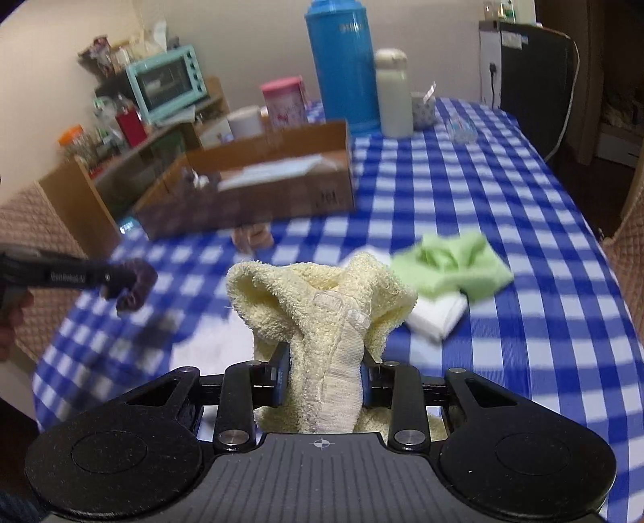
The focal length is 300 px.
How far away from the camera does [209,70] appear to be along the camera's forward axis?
1162mm

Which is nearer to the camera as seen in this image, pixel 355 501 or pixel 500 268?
pixel 355 501

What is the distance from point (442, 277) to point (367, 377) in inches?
6.70

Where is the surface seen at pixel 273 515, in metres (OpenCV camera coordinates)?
(-0.008, 0.038, 0.037)

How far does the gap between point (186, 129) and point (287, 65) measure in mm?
539

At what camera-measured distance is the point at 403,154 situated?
19.45 inches

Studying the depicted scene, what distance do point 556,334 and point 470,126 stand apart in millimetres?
459

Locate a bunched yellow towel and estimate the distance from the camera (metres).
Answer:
(322, 294), 0.126 metres

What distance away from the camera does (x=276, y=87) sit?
0.545 metres

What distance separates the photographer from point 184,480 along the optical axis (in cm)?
4.1

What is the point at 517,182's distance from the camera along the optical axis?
1.279 ft

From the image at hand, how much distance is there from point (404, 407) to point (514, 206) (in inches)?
15.67

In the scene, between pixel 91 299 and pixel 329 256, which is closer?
pixel 329 256

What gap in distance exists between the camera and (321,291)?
5.11 inches

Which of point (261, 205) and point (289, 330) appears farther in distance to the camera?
point (261, 205)

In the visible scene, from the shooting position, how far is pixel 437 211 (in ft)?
1.205

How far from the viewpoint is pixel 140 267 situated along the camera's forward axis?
259 mm

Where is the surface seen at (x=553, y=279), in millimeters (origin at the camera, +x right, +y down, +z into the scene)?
(254, 1, 258)
